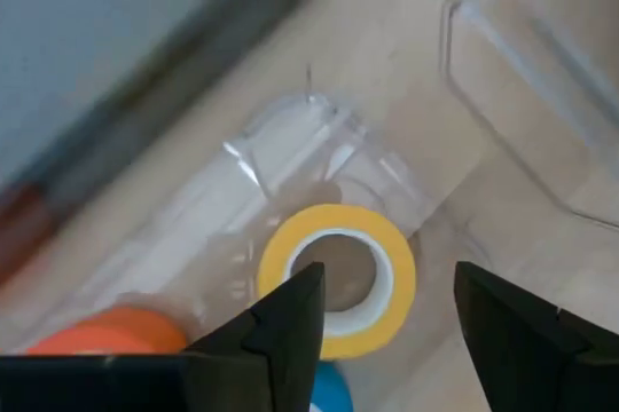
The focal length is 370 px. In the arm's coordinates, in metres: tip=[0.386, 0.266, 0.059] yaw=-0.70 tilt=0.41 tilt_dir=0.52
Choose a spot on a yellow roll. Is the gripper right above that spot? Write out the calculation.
Yellow roll: at (336, 275)
Going straight down, the gripper lands at: (357, 257)
Offset right in the picture: about -0.009 m
Offset up in the picture: about -0.008 m
Picture right, in the arm's axes = (cos(yaw), sin(yaw)) = (cos(-0.70), sin(-0.70)) = (0.765, -0.644)
Picture up, in the arm's axes = (-sin(yaw), cos(yaw)) = (0.644, 0.765)
Move = offset right * picture right + offset up * picture up = -0.009 * (0.765, -0.644) + (-0.008) * (0.644, 0.765) = (-0.012, 0.000) m
Target = tip + move = (0.386, 0.266) + (-0.012, 0.000) = (0.374, 0.266) m
Length of the move = sqrt((-0.012)^2 + 0.000^2) = 0.012 m
Lined up (within 0.02 m)? 0.012 < 0.02, so yes
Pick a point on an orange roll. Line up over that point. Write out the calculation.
Orange roll: at (104, 332)
Going straight down, the gripper lands at: (357, 257)
Offset right in the picture: about -0.098 m
Offset up in the picture: about -0.025 m
Picture right, in the arm's axes = (cos(yaw), sin(yaw)) = (cos(-0.70), sin(-0.70)) = (0.765, -0.644)
Picture up, in the arm's axes = (-sin(yaw), cos(yaw)) = (0.644, 0.765)
Move = offset right * picture right + offset up * picture up = -0.098 * (0.765, -0.644) + (-0.025) * (0.644, 0.765) = (-0.091, 0.044) m
Target = tip + move = (0.386, 0.266) + (-0.091, 0.044) = (0.295, 0.310) m
Length of the move = sqrt((-0.091)^2 + 0.044^2) = 0.101 m
Already lined up (within 0.02 m)? 0.101 >= 0.02, so no
